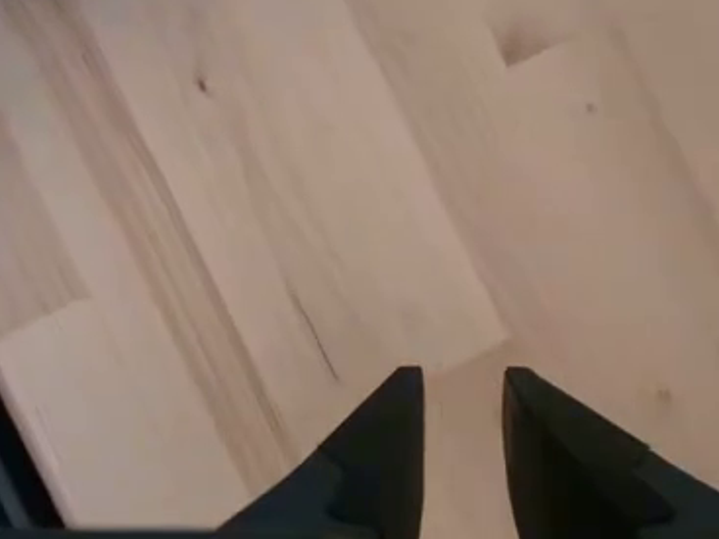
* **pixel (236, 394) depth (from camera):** 9.8in
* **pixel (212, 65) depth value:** 10.0in
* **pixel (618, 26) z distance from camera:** 9.6in
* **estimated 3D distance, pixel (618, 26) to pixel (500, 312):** 4.8in
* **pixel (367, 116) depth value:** 9.8in
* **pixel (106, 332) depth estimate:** 10.0in
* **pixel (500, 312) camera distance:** 9.6in
